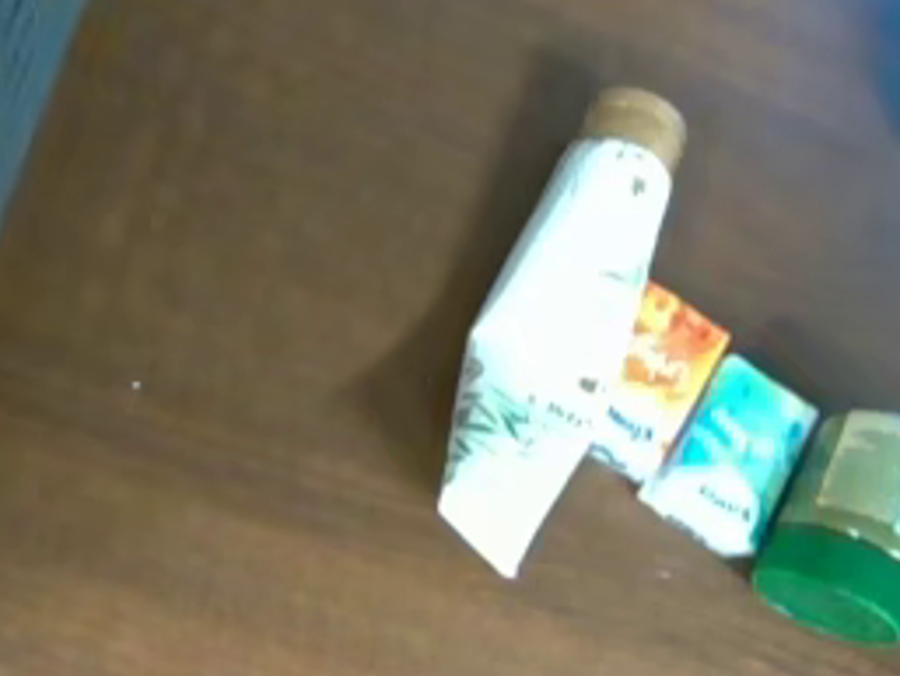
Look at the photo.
Q: Does the green packet located at x=712, y=492 have to shift right or left so it's in the horizontal middle of the photo?
A: left
Q: Is the width of the green packet located at x=712, y=492 greater than 0.03 meters? (yes/no)
A: Yes
